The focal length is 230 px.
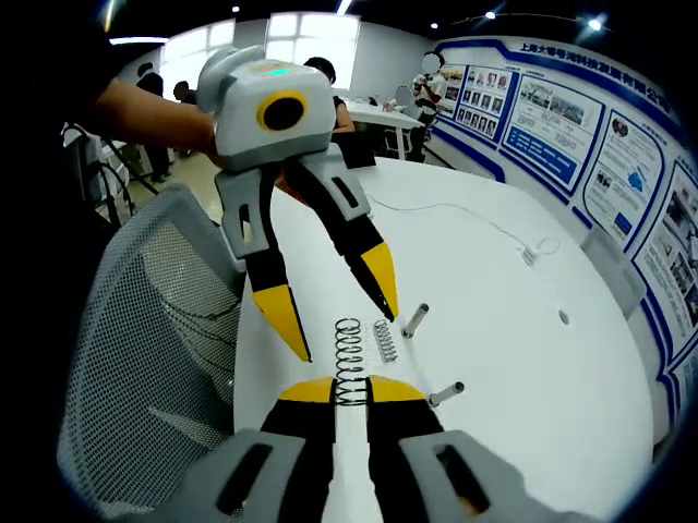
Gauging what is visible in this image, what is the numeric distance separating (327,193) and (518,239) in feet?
1.960

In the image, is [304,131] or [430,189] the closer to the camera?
[304,131]

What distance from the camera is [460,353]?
264 millimetres

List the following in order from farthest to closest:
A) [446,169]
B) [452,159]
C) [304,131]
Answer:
[452,159], [446,169], [304,131]

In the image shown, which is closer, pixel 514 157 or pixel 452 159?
pixel 514 157

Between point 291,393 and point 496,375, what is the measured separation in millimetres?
286

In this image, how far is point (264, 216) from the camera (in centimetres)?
13.5

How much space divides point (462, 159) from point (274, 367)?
12.152 feet

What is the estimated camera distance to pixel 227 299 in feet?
0.985

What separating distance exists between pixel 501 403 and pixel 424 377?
0.393 feet

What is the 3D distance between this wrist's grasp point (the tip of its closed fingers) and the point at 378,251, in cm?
7.6

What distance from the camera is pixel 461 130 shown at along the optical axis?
2.793 m

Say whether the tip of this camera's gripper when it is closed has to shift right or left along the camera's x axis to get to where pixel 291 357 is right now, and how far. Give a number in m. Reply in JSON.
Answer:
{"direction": "left", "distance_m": 0.072}

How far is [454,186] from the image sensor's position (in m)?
0.663

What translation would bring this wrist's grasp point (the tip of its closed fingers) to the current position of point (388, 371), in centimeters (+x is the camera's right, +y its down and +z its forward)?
(3.6, 5.2, 11.3)

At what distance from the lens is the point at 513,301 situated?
1.124 ft

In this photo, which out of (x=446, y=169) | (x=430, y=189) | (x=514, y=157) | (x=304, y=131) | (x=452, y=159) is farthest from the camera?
(x=452, y=159)

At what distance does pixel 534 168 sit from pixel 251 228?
2.742 metres

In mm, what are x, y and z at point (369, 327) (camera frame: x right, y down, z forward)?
(20, 71, 277)

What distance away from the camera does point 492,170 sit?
2.372m

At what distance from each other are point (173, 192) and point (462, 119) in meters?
3.840

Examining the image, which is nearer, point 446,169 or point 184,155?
point 446,169

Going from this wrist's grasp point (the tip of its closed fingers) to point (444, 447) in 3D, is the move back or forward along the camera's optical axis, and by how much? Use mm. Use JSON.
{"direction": "back", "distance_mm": 80}

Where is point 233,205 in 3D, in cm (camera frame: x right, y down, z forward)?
(-7.4, -4.0, 12.6)

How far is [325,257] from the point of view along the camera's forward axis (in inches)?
13.87

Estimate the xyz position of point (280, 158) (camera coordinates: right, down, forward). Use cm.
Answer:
(-4.8, -7.4, 13.5)

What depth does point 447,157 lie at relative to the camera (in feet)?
10.892
